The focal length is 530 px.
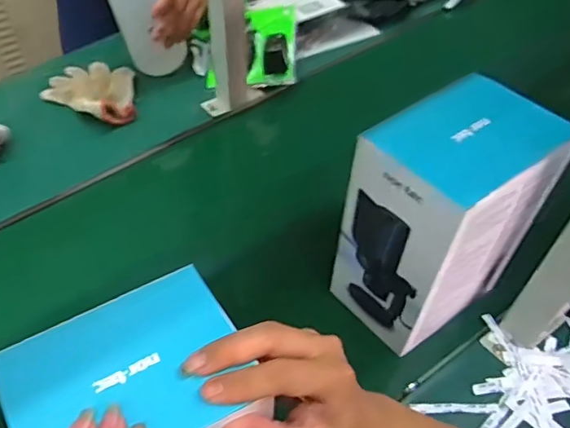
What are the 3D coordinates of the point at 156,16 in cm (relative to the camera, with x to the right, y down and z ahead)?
(-20.7, -30.4, 85.5)

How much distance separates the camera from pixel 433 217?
0.442 meters

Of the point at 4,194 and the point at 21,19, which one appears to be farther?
the point at 21,19

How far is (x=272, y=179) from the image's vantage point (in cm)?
102.6

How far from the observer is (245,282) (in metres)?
1.004

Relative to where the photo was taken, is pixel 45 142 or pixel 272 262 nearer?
pixel 45 142

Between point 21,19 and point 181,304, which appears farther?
point 21,19

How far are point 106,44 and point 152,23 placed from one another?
180 mm

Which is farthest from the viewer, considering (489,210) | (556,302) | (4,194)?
(4,194)

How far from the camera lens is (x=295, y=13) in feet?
3.075

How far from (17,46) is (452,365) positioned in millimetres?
1707

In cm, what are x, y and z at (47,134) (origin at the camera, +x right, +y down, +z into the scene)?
(-38.1, -12.4, 82.6)

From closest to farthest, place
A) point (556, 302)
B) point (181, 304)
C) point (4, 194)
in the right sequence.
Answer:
point (181, 304) → point (556, 302) → point (4, 194)

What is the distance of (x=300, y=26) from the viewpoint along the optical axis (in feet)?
3.200

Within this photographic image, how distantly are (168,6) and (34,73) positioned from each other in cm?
32.4

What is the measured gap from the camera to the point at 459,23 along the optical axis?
1.151 metres

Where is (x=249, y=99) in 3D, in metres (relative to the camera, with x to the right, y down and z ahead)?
(-0.063, -0.183, 0.892)

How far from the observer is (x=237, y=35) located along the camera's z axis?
80.2 cm

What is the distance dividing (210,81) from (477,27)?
55.8 centimetres

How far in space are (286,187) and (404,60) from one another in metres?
0.490

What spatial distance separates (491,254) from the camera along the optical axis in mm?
532

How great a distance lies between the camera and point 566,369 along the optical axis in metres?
0.570

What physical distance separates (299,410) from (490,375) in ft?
1.030
